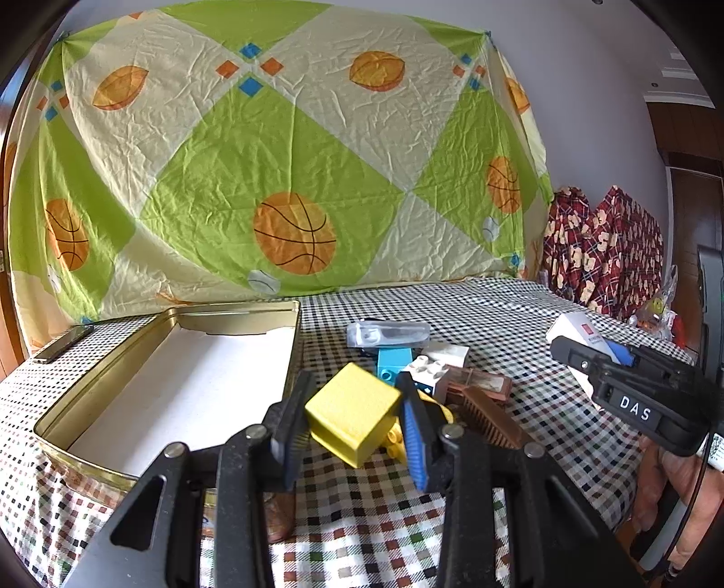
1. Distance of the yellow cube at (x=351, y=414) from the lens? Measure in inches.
Roughly 3.5 in from the viewpoint.
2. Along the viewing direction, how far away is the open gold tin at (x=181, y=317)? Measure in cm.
It's 33.9 cm away.
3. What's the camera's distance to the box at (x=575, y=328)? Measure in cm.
Looks like 15.2 cm.
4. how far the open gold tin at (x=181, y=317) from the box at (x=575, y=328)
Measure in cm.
approx 44.6 cm
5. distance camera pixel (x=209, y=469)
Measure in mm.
Its depth is about 64 mm.
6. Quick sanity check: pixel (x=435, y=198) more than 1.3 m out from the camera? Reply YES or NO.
NO
